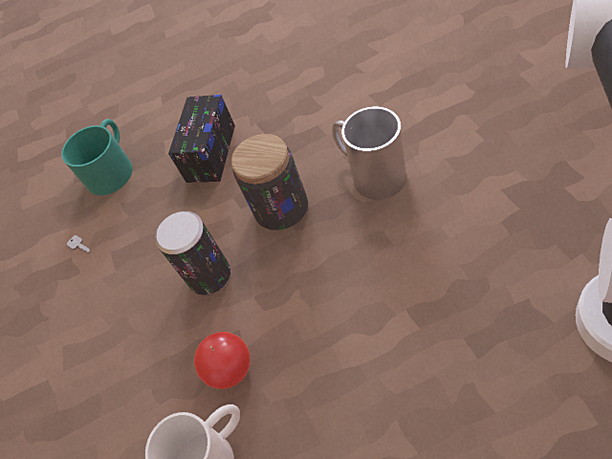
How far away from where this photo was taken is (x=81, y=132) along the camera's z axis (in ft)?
3.24

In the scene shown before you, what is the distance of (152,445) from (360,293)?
0.32 m

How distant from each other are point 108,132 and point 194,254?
1.095 ft

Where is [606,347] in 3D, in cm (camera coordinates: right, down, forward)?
(32.8, 12.9, 66.0)

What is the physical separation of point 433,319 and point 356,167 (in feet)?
0.76

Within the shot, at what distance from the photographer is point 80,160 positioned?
101.1cm

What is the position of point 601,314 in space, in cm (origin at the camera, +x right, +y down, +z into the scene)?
(33.2, 9.5, 67.8)

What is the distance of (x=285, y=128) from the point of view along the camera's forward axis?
99.4cm

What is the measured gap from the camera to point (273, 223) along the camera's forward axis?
86.0cm

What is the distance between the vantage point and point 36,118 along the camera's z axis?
1157 mm

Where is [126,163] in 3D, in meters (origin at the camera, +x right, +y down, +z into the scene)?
(-0.303, -0.111, 0.999)

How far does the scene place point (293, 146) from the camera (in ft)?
3.18

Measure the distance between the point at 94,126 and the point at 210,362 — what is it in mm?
488

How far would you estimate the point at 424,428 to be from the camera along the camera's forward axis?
68.3 cm

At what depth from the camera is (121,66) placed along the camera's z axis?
1.19 metres

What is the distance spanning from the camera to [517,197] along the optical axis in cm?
82.6
